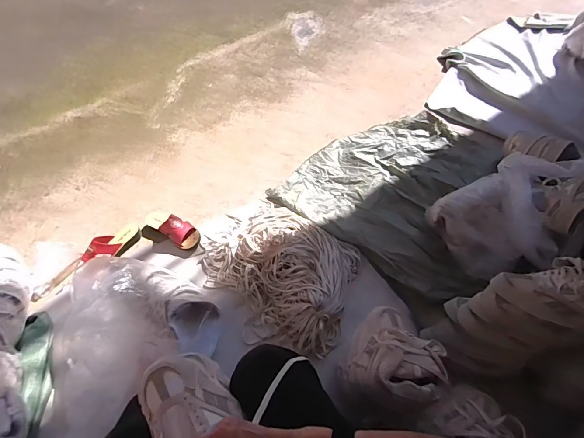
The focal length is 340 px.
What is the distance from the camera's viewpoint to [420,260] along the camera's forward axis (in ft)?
3.407

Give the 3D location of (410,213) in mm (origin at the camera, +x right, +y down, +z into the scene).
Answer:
(407, -17, 1181)

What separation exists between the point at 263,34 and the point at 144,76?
77.1 centimetres

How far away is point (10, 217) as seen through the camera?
4.247 ft

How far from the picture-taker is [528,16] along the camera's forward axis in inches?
82.10

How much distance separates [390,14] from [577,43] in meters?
1.042

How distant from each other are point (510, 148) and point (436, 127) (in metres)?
0.302

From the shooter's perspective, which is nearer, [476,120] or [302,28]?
[476,120]

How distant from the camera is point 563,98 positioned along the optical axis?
5.079 feet

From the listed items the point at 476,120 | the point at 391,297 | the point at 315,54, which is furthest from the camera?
the point at 315,54

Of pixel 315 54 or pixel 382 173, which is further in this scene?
pixel 315 54

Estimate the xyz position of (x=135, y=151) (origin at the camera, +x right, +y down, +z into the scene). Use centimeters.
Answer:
(-68.0, -29.6, 149.4)

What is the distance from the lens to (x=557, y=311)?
683 millimetres

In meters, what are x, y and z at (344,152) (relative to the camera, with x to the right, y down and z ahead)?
(0.212, -0.270, 1.391)

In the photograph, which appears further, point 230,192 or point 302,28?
point 302,28

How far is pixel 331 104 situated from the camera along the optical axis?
63.93 inches

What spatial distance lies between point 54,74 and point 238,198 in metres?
1.523

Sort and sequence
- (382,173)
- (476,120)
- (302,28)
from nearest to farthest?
(382,173) → (476,120) → (302,28)

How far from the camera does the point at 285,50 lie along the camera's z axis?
2012 millimetres

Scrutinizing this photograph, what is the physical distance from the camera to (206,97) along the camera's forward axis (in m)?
1.726

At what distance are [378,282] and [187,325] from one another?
22.39 inches

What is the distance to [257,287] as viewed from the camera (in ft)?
3.301

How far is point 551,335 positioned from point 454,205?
42.3 cm
